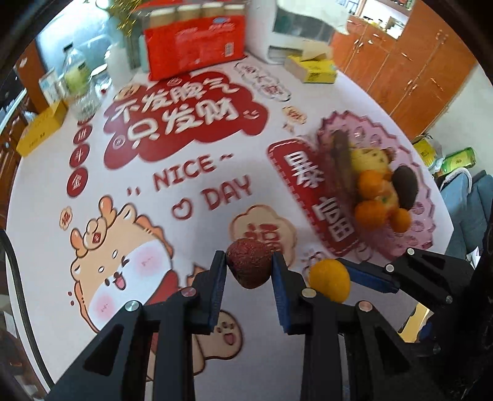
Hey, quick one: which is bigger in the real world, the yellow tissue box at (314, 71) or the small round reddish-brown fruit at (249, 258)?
The yellow tissue box
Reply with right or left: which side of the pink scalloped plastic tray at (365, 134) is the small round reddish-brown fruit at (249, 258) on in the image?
Left
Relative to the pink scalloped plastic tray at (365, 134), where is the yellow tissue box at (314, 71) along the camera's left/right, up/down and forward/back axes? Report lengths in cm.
5.0cm to the left; 21.9cm up; 8.9cm forward
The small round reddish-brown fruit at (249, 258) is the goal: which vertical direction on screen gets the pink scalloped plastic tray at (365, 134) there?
Down
